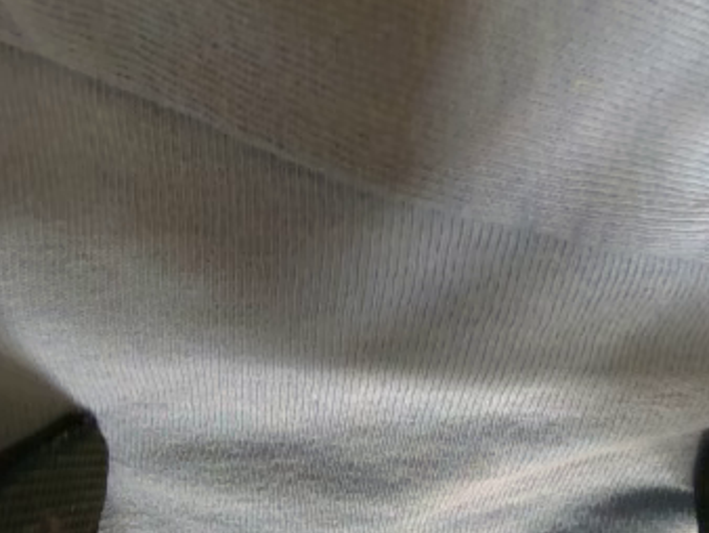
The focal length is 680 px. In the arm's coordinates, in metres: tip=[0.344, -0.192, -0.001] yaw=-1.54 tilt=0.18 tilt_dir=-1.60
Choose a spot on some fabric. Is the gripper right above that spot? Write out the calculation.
Fabric: at (357, 160)
Going straight down, the gripper lands at: (398, 447)
Gap right in the picture ≈ -0.005 m
Gap up in the picture ≈ 0.044 m
Picture right, in the arm's axes = (cos(yaw), sin(yaw)) = (cos(-1.54), sin(-1.54)) = (0.031, -1.000)
Picture up, in the arm's axes = (-sin(yaw), cos(yaw)) = (1.000, 0.031)
Move = gap right × picture right + gap up × picture up = -0.005 × (0.031, -1.000) + 0.044 × (1.000, 0.031) = (0.044, 0.006) m
Target = tip + move = (0.344, -0.192) + (0.044, 0.006) = (0.388, -0.186) m
Distance to move = √(0.044² + 0.006²) = 0.044 m
Lined up (within 0.02 m)? 0.044 ≥ 0.02, so no
